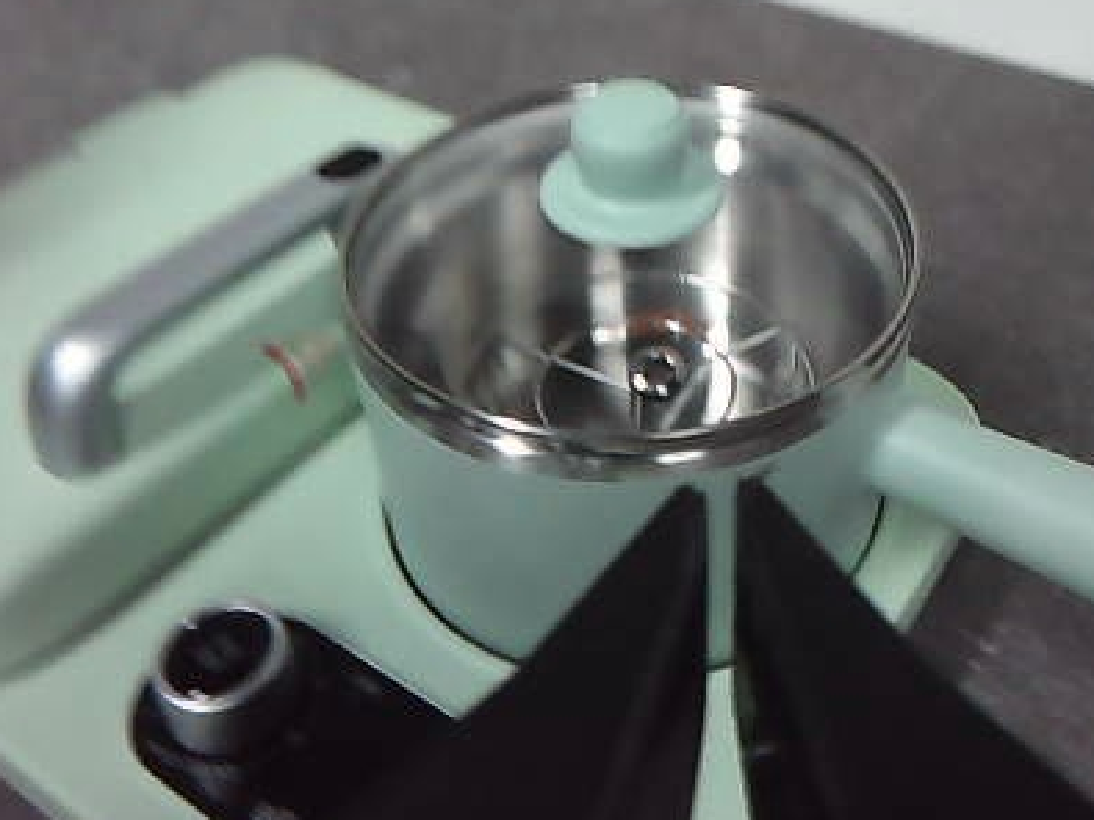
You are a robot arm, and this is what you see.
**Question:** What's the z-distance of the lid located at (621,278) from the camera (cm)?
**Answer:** 40.8

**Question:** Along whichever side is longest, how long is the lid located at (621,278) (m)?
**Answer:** 0.157

